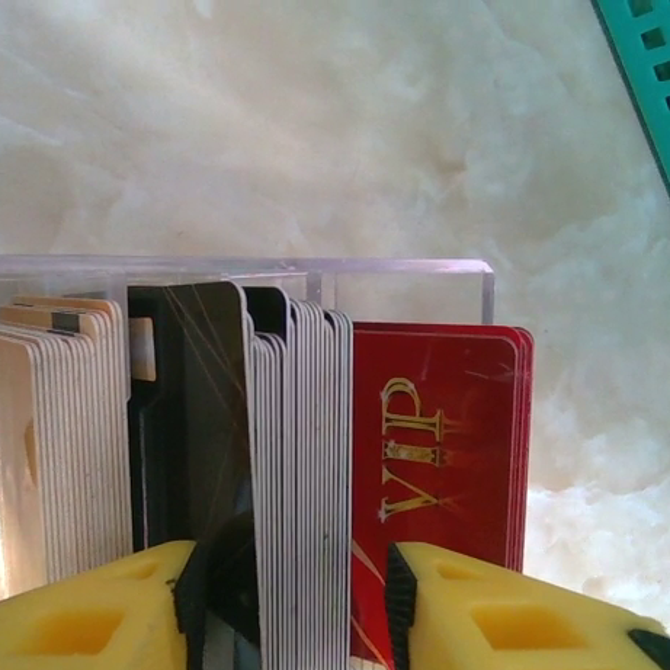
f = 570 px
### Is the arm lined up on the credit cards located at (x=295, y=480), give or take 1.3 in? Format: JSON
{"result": true}

